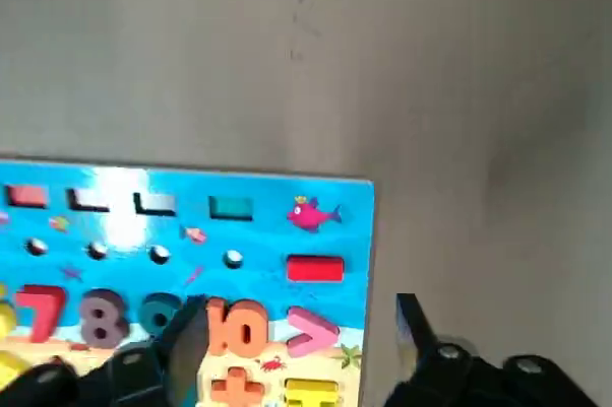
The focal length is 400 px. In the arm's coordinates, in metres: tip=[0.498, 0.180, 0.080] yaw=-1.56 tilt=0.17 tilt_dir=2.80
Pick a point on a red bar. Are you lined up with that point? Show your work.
Red bar: at (316, 270)
Going straight down, the gripper lands at: (319, 226)
Gap right in the image ≈ -0.001 m
Gap up in the image ≈ -0.024 m
Image right, in the arm's axes = (cos(yaw), sin(yaw)) = (cos(-1.56), sin(-1.56)) = (0.011, -1.000)
Image up, in the arm's axes = (-sin(yaw), cos(yaw)) = (1.000, 0.011)
Move = gap right · image right + gap up · image up = -0.001 · (0.011, -1.000) + (-0.024) · (1.000, 0.011) = (-0.024, 0.001) m
New position = tip + move = (0.498, 0.180) + (-0.024, 0.001) = (0.474, 0.181) m
Distance to move = √((-0.024)² + 0.001²) = 0.024 m
Lined up (within 0.02 m)? 0.024 ≥ 0.02, so no
